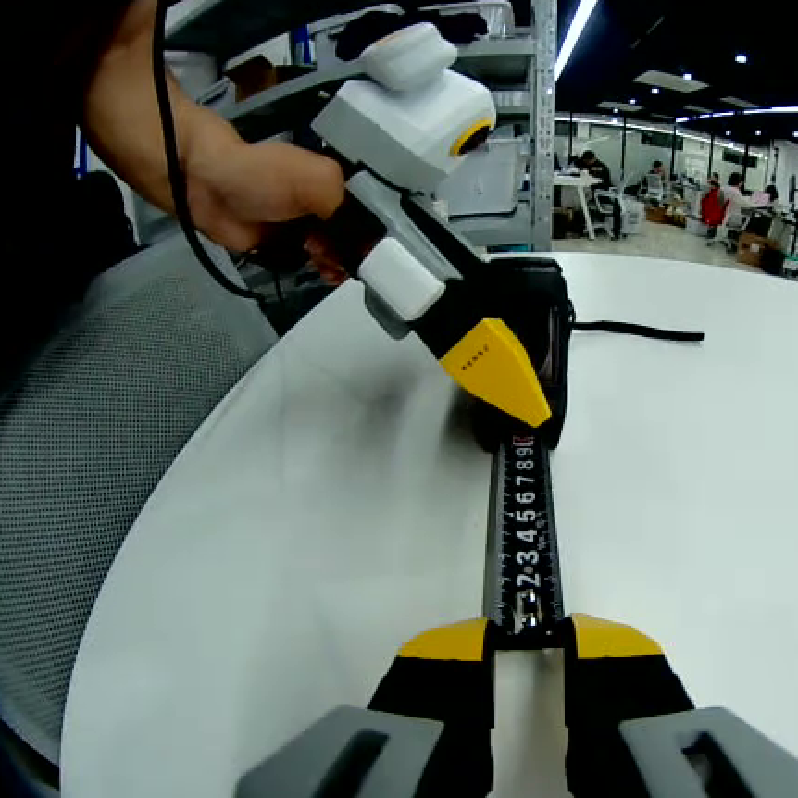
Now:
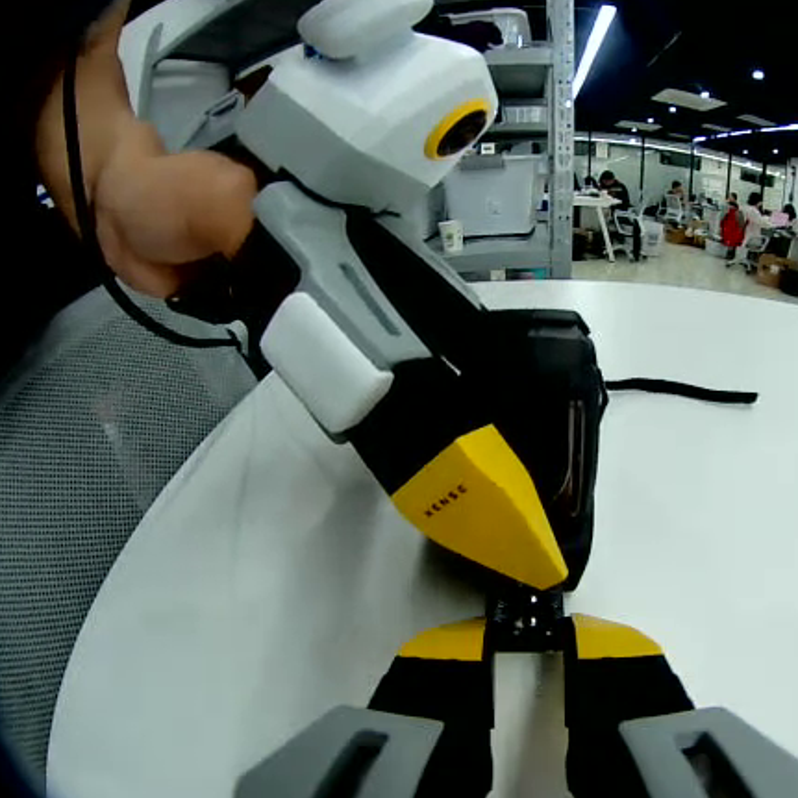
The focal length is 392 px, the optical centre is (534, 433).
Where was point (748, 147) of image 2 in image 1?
[731, 128]
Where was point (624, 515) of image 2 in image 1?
[595, 410]
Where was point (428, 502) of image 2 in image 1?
[464, 360]
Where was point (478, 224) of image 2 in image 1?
[463, 204]
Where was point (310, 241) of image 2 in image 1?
[389, 209]
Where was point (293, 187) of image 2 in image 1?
[370, 175]
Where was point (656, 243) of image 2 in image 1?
[636, 221]
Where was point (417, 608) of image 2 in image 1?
[441, 470]
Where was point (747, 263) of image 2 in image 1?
[727, 242]
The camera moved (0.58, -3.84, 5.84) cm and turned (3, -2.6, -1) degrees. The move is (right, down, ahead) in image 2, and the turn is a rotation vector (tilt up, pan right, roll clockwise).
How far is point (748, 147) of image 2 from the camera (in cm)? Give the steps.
Same point in image 1: (731, 128)
Lens distortion: too large to triangulate
Estimated depth ≈ 431.6 cm
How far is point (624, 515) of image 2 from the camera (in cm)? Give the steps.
Same point in image 1: (595, 410)
Lens distortion: small
Without the rotation = (595, 410) rotated by (-3, 2.6, 1) degrees = (613, 432)
Disparity in y = 432 − 515 = -83 px
Pixels from centre = 432 − 433 = -1 px
Depth = (focal length × move down − pixels from centre × move ahead) ÷ disparity = (392 × (-3.84) − (-1) × 5.84) ÷ (-83) = (-1505.28 − (-5.84)) ÷ (-83) = -1499.44 ÷ (-83) = 18.1 cm
